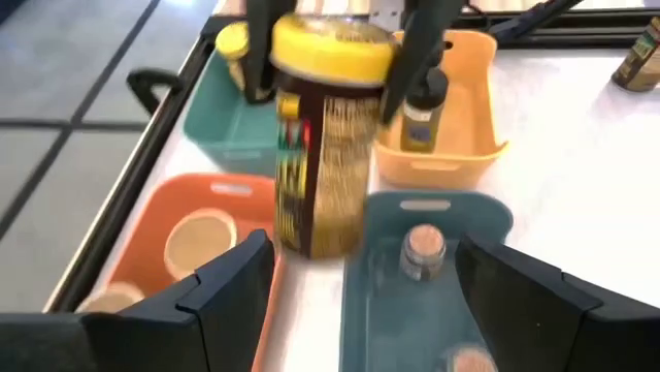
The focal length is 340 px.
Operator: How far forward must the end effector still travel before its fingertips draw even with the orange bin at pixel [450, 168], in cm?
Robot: About 23.2 cm, forward only.
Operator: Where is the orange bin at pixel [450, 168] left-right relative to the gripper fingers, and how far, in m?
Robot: That's 0.109 m to the right.
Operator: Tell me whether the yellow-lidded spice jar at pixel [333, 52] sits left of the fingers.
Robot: yes
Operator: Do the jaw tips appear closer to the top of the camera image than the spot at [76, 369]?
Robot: Yes.
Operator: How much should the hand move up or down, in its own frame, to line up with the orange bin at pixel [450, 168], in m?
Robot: Go 0.042 m down.
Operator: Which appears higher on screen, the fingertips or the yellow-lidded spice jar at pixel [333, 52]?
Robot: The yellow-lidded spice jar at pixel [333, 52] is higher in the photo.
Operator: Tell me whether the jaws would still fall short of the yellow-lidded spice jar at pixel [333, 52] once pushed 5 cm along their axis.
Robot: no
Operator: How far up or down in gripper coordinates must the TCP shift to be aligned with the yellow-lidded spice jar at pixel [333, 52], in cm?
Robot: Shift 6.0 cm up.
